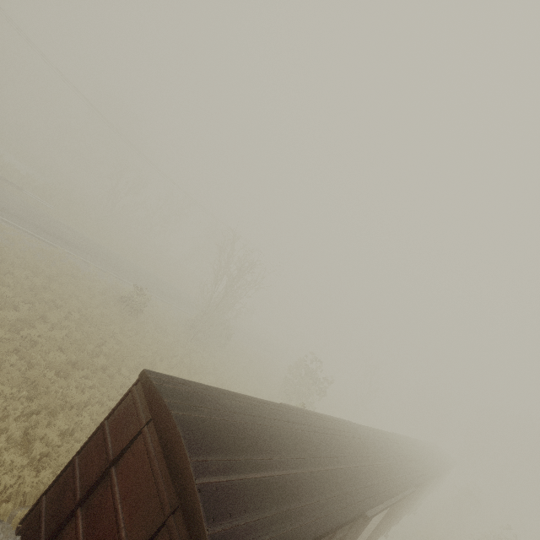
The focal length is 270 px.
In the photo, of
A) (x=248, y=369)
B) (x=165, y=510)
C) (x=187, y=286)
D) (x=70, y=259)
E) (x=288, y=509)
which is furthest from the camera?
(x=187, y=286)

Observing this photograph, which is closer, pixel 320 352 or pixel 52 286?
pixel 52 286

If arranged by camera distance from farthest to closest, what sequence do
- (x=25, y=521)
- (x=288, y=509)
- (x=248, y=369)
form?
1. (x=248, y=369)
2. (x=25, y=521)
3. (x=288, y=509)

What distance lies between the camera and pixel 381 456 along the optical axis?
1153 cm

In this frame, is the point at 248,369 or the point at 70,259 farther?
the point at 248,369

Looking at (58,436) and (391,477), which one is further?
(391,477)

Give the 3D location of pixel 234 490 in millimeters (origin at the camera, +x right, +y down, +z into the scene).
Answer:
(-522, 3288, 4023)

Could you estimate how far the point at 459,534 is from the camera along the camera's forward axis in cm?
2952

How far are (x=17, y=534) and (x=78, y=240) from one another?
24.6 m

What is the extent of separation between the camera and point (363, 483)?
7.87 m

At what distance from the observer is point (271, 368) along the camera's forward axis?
33.4 m

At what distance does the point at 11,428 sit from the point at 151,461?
7.08 m

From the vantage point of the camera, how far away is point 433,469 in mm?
19406

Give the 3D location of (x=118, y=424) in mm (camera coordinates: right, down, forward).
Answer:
(-2829, 2892, 5043)

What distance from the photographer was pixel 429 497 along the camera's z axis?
33.4 m

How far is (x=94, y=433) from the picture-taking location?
522 centimetres
